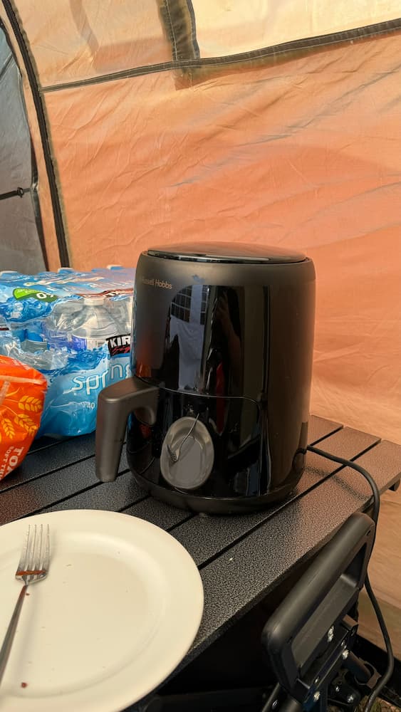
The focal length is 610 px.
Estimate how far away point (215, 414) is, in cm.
61.0
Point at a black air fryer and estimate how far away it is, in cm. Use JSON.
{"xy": [214, 378], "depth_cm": 60.3}
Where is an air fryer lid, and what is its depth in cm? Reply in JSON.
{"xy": [226, 253], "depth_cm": 60.3}
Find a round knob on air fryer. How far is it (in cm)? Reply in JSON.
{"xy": [188, 455], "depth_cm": 62.4}
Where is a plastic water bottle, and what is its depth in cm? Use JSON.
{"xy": [92, 325], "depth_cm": 84.8}
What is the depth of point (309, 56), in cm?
87.7
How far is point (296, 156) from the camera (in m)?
0.938
